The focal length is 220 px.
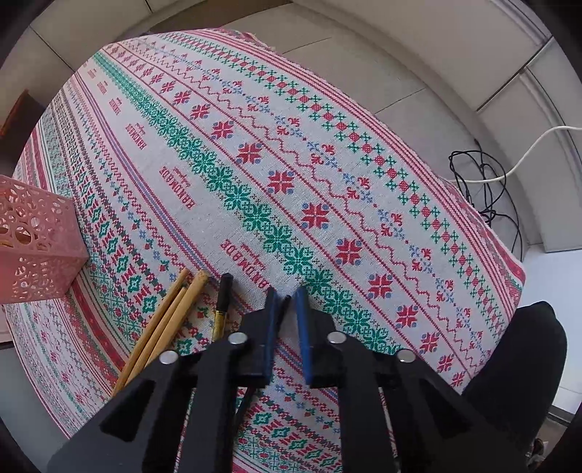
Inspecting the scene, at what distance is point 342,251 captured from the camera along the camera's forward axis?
0.128 metres

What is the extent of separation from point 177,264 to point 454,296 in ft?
0.623

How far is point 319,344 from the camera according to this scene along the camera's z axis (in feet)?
0.247

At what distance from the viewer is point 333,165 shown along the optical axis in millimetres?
133

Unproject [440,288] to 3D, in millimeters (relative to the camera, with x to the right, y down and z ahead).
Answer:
(104, 33, 124)

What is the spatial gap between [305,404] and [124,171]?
0.216 m

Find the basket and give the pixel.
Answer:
[33, 240]

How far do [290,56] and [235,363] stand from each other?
0.707 feet

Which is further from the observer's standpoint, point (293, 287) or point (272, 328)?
point (293, 287)

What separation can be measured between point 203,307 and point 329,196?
0.102 meters

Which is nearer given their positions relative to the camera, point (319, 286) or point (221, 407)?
point (221, 407)

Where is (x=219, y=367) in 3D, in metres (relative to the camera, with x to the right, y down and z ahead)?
(-0.022, 0.041, 0.061)

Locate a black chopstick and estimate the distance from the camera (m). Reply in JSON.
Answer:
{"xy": [247, 401], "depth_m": 0.118}

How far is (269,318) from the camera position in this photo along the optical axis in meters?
0.093

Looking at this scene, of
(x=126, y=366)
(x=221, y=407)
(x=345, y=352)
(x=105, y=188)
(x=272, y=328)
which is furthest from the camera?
(x=105, y=188)

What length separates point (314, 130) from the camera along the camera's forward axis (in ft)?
0.445

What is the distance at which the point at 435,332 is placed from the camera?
0.398ft

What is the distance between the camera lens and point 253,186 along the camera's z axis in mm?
133

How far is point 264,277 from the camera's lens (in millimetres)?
127
